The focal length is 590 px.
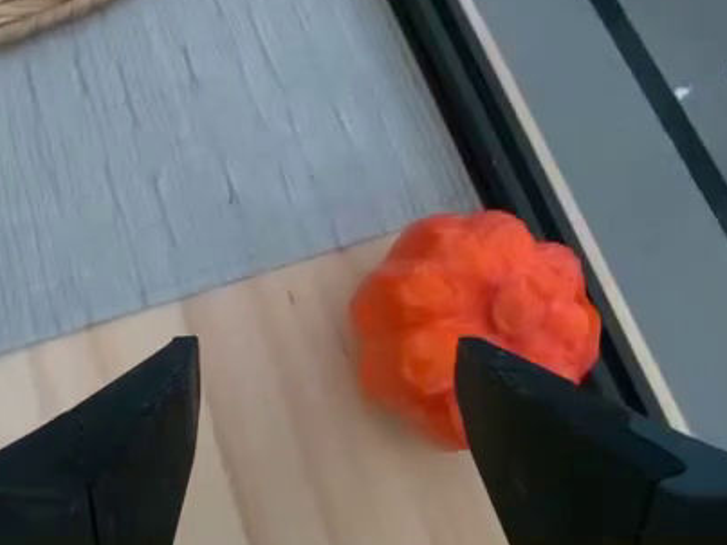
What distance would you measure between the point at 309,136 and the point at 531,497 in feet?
0.604

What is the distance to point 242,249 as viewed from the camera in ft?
0.724

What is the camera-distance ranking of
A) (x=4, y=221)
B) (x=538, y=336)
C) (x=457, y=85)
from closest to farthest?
(x=538, y=336) < (x=4, y=221) < (x=457, y=85)

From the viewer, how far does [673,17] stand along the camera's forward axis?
1.523m

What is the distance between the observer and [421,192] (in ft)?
0.810

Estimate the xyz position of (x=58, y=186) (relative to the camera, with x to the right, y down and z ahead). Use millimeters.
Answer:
(-117, -33, 209)

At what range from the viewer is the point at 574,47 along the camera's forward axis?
1429 millimetres

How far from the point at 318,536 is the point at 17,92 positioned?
0.667 feet

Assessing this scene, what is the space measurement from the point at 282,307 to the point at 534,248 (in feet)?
0.295

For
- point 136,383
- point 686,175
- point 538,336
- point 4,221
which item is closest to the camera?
point 136,383

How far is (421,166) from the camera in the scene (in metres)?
0.250

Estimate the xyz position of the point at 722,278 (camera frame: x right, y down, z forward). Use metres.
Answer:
(0.742, 0.012, 1.337)

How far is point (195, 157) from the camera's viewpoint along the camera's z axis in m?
0.227

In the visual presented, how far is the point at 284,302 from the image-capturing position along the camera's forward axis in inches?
8.63

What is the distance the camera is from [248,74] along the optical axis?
243 mm

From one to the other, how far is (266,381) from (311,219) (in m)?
0.066

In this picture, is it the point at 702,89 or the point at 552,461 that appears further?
the point at 702,89

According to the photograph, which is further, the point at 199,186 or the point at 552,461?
the point at 199,186

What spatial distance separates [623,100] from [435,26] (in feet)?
4.334

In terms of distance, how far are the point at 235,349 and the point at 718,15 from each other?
1761mm

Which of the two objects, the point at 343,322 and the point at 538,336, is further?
the point at 343,322

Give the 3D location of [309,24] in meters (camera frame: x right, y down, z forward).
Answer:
(-0.025, -0.111, 0.258)

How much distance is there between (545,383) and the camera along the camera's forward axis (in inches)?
3.49
